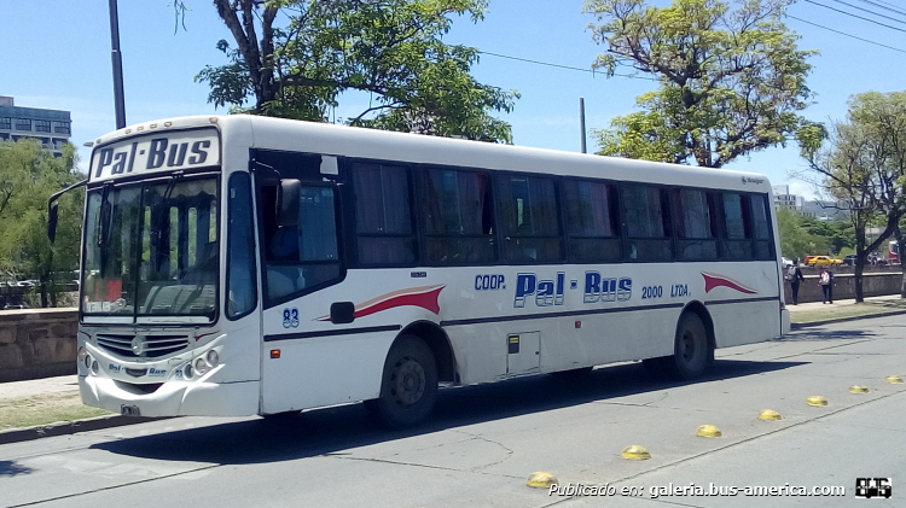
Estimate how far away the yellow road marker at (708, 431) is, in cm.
963.7
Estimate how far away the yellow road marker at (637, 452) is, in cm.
857.0
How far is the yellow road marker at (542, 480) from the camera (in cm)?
744.9
